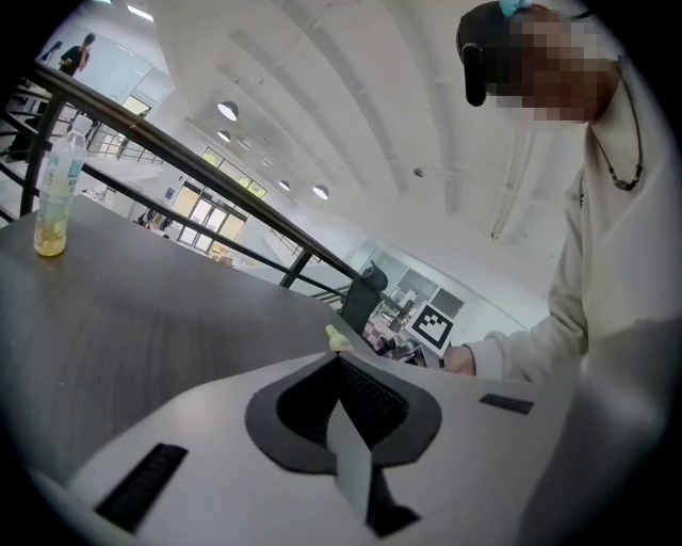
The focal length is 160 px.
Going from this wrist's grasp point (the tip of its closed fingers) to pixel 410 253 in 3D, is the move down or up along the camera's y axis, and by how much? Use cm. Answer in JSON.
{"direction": "up", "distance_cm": 47.5}

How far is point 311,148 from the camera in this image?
456.8cm

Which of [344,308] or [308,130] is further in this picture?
[308,130]

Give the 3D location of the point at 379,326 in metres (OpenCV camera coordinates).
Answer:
(0.427, 0.563, 1.518)

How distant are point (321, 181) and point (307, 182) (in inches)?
39.45

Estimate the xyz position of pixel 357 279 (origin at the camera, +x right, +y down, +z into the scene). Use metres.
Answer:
(0.142, 0.065, 1.101)

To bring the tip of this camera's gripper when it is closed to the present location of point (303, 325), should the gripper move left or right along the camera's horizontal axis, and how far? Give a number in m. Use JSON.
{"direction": "left", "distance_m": 0.127}

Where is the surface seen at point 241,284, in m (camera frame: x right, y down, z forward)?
(-0.319, 0.046, 0.487)

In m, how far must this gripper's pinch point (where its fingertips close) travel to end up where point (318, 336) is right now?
0.468

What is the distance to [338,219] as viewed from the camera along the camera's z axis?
5626 millimetres

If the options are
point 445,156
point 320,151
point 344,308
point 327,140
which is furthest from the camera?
point 320,151

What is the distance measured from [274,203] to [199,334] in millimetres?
8008

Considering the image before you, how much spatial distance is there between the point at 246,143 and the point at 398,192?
589.7 centimetres

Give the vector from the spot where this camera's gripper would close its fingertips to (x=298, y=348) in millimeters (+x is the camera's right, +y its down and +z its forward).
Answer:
(-111, 157, 292)

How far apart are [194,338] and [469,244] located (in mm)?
4248

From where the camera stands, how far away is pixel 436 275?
4507 mm

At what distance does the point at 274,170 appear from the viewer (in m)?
6.069

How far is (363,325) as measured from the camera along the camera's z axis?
125.9cm

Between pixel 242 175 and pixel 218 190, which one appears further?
pixel 242 175

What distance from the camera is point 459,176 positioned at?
2.367 meters

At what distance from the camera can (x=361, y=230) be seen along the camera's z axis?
496.6 cm

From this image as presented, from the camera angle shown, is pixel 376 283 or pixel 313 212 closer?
pixel 376 283

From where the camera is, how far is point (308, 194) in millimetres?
7126

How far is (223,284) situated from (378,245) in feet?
19.007

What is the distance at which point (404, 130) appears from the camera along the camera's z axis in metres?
2.397

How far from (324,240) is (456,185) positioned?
4.250m

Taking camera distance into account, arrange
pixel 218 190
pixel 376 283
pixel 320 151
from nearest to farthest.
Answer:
pixel 218 190 → pixel 376 283 → pixel 320 151
